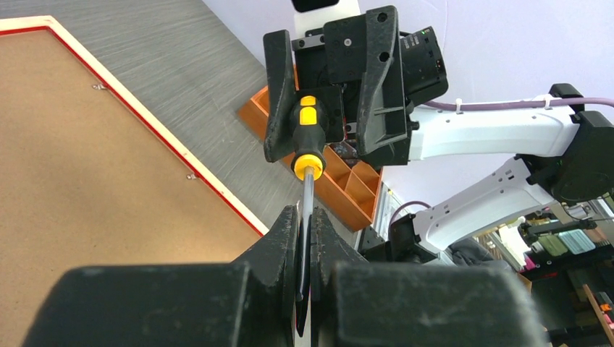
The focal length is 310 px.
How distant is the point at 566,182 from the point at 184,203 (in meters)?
0.478

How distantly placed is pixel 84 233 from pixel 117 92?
204mm

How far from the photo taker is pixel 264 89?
61.3 cm

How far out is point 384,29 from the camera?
0.749 feet

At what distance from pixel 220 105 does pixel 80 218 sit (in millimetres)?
317

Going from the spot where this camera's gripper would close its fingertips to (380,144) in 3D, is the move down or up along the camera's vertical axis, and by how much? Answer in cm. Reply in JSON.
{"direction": "up", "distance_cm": 4.0}

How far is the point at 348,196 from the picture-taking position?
2.069ft

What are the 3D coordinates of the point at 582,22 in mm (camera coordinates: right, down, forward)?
(515, -287, 579)

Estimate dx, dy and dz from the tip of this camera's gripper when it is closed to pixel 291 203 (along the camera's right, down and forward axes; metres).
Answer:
(-0.026, 0.034, 0.428)

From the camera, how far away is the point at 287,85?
0.250 m

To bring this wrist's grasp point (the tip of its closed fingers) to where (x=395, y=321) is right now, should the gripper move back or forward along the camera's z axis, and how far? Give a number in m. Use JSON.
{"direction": "back", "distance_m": 0.119}

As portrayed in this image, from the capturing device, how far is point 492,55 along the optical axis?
644 mm

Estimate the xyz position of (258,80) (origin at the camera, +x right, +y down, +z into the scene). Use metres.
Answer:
(-0.108, -0.215, 0.706)

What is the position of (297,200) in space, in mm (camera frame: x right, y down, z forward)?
(-17, 48, 594)

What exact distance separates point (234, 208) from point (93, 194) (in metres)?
0.179

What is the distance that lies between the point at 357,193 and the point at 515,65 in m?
0.423

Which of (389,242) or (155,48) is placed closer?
(155,48)

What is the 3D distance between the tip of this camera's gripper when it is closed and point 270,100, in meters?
0.123

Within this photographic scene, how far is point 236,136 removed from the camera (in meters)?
0.561

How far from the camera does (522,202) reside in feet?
1.399

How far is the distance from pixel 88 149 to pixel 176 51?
10.99 inches

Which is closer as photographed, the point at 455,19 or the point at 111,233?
the point at 111,233

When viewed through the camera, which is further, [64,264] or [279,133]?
[64,264]

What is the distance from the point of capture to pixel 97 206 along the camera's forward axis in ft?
1.111

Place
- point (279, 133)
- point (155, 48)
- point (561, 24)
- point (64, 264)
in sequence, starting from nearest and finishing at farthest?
1. point (279, 133)
2. point (64, 264)
3. point (155, 48)
4. point (561, 24)

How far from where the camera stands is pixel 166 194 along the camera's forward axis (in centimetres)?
40.2

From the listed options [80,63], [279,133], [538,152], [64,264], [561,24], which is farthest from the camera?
[561,24]
